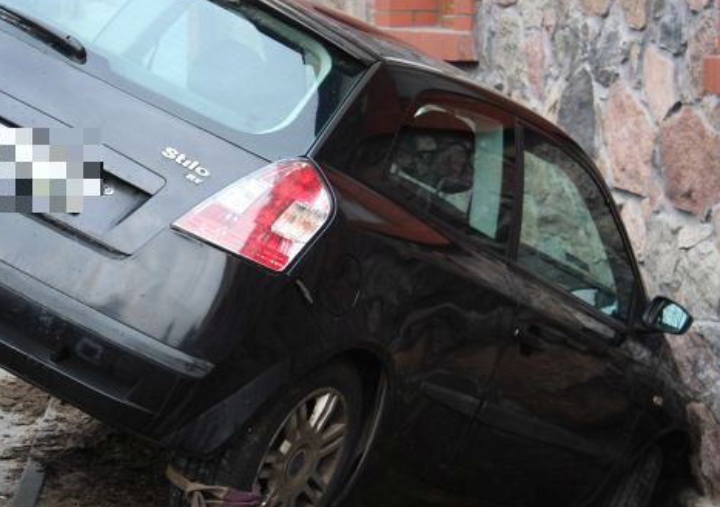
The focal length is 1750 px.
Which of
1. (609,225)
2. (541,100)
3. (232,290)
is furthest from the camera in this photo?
(541,100)

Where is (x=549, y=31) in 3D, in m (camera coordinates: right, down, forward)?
(0.97, -1.14, 8.98)

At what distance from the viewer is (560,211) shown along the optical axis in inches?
247

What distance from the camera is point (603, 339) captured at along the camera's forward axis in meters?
6.33

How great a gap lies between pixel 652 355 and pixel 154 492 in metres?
1.96

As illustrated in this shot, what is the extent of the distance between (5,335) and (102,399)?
33 centimetres

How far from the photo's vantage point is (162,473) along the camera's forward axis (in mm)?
6528

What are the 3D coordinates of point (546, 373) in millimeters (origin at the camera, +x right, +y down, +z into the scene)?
(642, 414, 6022)

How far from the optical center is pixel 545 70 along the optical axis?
904 cm

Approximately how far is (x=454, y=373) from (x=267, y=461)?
0.75 metres

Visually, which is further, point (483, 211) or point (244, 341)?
point (483, 211)

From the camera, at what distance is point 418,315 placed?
17.5 feet

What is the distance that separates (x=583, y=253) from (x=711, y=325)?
3.25ft

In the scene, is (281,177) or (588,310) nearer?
(281,177)

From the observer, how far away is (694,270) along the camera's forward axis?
7.29 meters

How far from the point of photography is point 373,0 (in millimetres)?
11888

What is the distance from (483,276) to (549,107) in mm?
3482

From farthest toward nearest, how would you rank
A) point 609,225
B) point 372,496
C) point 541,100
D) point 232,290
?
1. point 541,100
2. point 609,225
3. point 372,496
4. point 232,290

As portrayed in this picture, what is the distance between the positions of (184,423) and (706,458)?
10.2 ft

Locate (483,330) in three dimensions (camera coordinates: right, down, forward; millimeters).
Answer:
(398, 249, 5645)

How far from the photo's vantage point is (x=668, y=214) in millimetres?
7562

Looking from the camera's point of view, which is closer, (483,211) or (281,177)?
(281,177)

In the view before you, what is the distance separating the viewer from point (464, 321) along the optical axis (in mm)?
5555
